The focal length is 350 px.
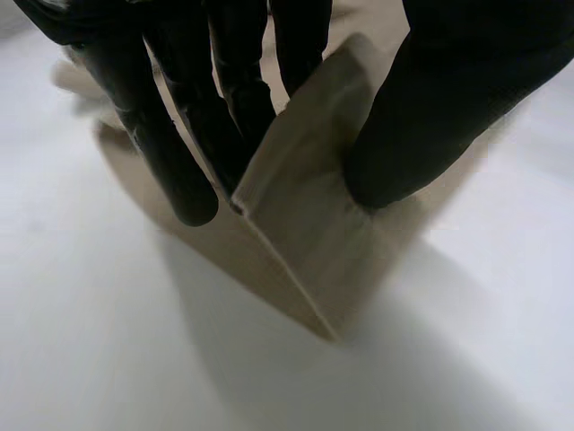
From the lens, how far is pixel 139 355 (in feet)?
0.662

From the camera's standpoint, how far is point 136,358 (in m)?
0.201

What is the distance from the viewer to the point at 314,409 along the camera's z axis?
0.616 feet

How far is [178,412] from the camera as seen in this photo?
187 millimetres

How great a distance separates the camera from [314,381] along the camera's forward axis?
0.642 ft

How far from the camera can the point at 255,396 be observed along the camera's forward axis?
0.627ft
